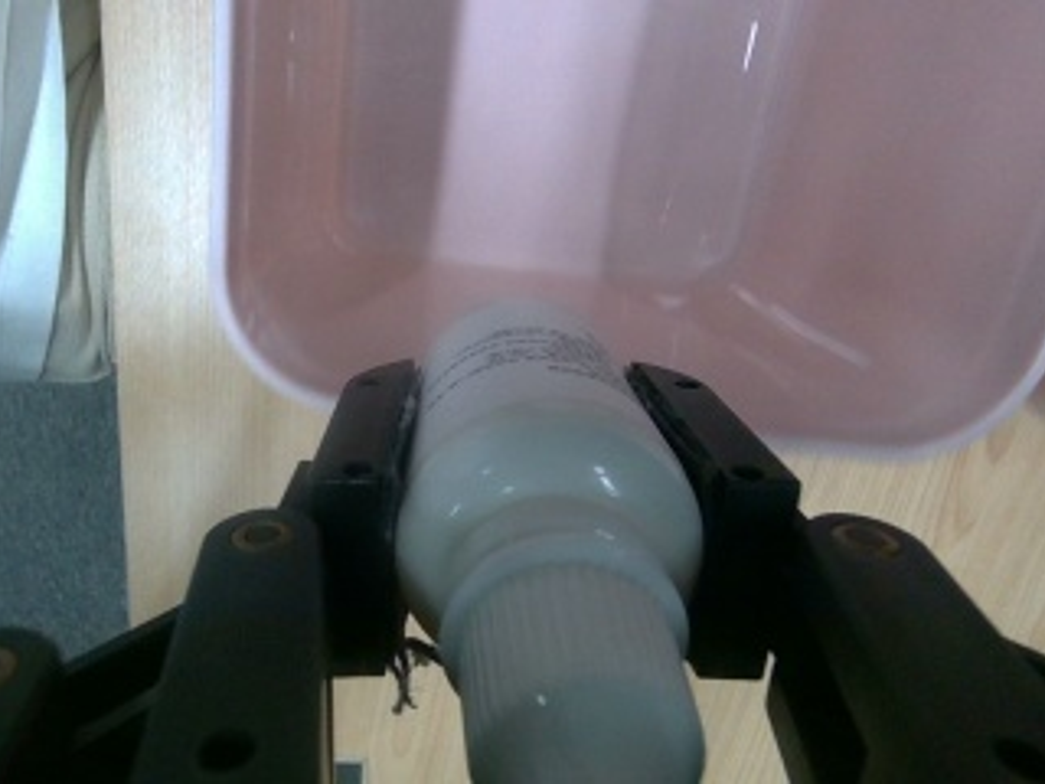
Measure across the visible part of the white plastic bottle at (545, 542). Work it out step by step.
Real size ~ 3.2 cm
Edge pixels: (400, 542), (700, 542)
Size in the image = 700 - 400 = 300 px
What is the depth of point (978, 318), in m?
0.15
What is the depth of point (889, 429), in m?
0.15
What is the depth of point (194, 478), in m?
0.28
